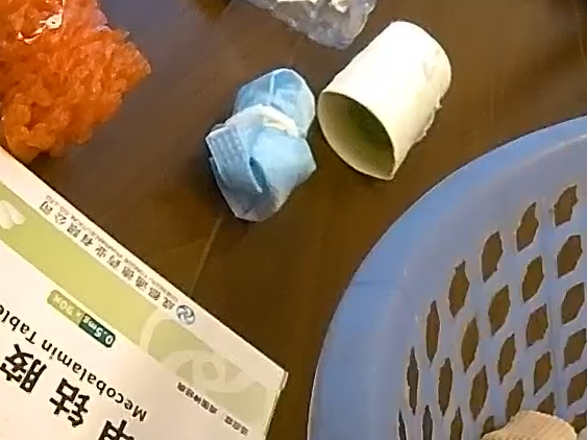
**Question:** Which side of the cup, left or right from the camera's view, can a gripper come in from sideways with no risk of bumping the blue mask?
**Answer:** right

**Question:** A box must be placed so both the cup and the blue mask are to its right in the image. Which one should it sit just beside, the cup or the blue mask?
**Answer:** the blue mask

